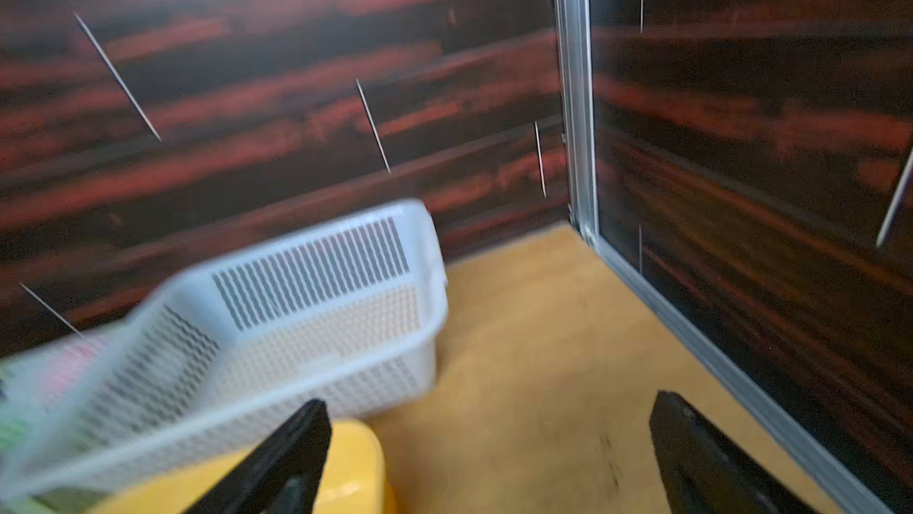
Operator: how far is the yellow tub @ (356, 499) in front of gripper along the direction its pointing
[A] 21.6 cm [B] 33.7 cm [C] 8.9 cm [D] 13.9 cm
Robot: C
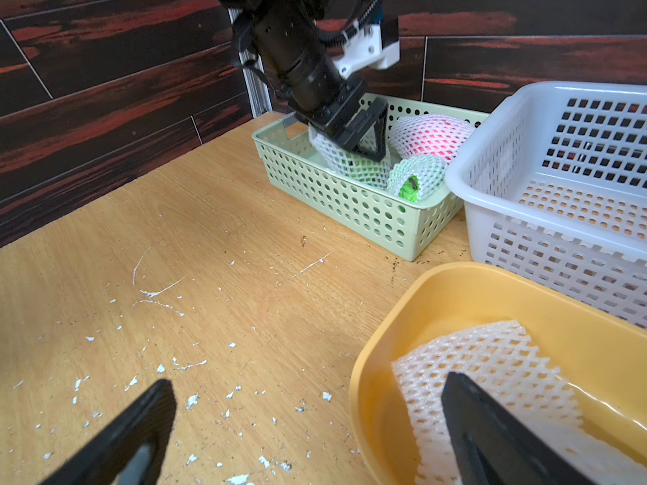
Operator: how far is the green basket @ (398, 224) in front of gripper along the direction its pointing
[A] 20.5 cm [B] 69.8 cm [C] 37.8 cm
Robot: A
